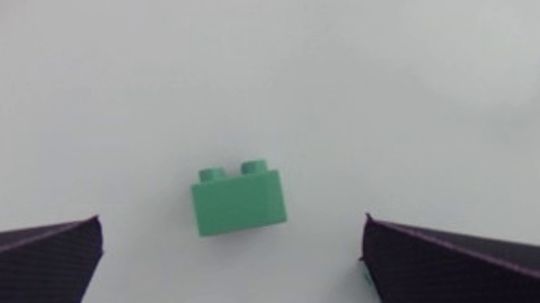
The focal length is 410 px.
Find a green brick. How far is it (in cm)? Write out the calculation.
Pixel: (238, 201)
Edge pixels: (193, 205), (281, 189)
Span in the image = sqrt((281 - 193)^2 + (205 - 189)^2) = 89 px
Physical span ≈ 3.1 cm
Distance = focal length * physical span / span in the image = 410 * 3.1 / 89 = 14.3 cm
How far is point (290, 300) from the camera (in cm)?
16.7
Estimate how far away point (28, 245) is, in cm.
7.0
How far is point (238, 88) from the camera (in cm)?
17.9
